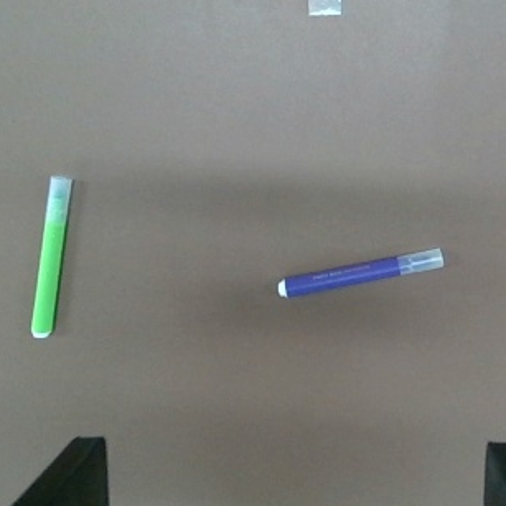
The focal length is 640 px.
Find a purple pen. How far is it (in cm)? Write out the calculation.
Pixel: (360, 272)
Edge pixels: (280, 289), (443, 258)
Size in pixels = √((443 - 280)² + (289 - 258)²) = 166 px
Real size ≈ 13.4 cm
Depth = focal length × real size / size in pixels = 640 × 13.4 / 166 = 51.7 cm
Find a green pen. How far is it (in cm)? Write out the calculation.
Pixel: (51, 257)
Edge pixels: (41, 337), (61, 177)
Size in pixels = √((61 - 41)² + (337 - 177)²) = 161 px
Real size ≈ 13.4 cm
Depth = focal length × real size / size in pixels = 640 × 13.4 / 161 = 53.3 cm
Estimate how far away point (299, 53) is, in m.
0.481
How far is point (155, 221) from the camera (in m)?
0.507
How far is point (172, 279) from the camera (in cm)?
51.7
